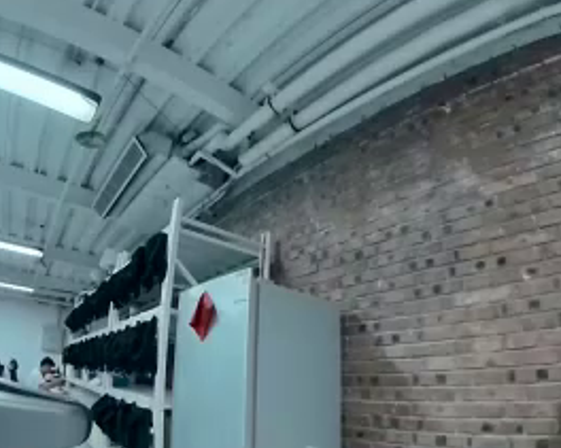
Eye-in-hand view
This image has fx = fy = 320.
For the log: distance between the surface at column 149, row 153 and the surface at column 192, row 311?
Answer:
about 143.3 cm
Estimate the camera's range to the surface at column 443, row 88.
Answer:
about 148.6 cm
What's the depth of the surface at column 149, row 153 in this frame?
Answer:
about 225.9 cm
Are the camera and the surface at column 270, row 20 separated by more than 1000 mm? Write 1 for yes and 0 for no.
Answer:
1
